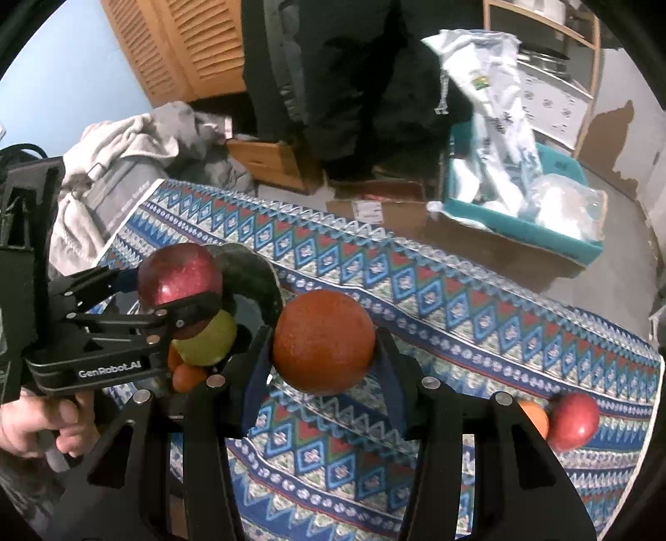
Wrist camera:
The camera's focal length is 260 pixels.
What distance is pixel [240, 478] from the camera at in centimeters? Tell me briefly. 19.5 centimetres, roughly.
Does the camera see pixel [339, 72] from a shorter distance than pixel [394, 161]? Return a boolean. True
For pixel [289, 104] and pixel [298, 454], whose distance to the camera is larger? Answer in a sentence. Pixel [289, 104] is farther.
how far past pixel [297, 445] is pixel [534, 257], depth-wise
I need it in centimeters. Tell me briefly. 15.1 centimetres, approximately.
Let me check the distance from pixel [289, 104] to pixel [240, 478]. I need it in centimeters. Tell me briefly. About 65.3 centimetres apart.
